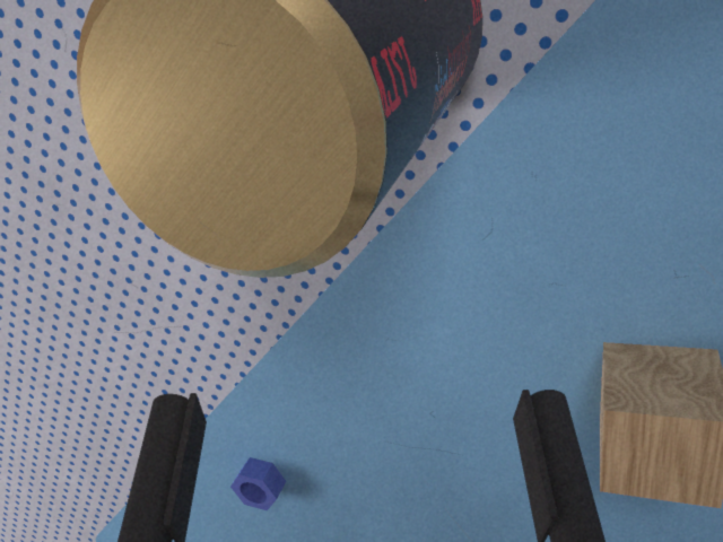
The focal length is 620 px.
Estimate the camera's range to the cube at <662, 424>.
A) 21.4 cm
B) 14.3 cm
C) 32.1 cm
A) 21.4 cm
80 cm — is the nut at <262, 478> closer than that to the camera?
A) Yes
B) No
A) Yes
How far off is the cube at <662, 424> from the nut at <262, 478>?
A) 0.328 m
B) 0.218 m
B) 0.218 m
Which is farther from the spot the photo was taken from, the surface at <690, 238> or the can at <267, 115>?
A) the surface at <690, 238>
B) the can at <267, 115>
A) the surface at <690, 238>
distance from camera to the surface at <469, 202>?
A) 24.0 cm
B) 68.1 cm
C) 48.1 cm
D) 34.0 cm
A) 24.0 cm
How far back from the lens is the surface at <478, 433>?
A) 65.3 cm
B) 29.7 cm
B) 29.7 cm
